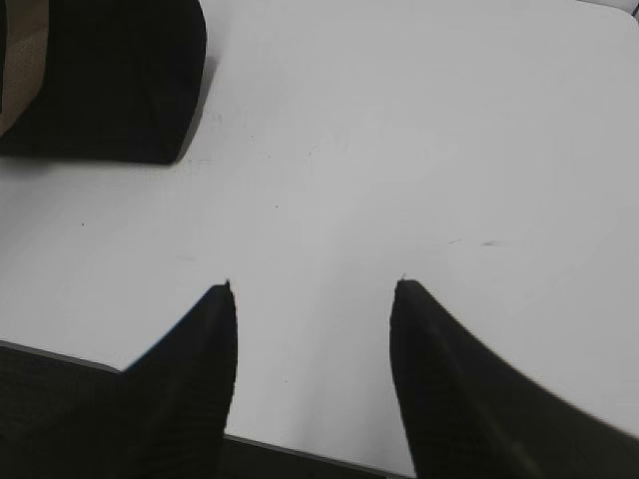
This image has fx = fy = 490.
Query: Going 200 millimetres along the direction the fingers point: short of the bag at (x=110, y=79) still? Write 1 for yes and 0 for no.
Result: 1
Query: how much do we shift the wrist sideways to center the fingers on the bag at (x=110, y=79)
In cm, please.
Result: 14.9 left
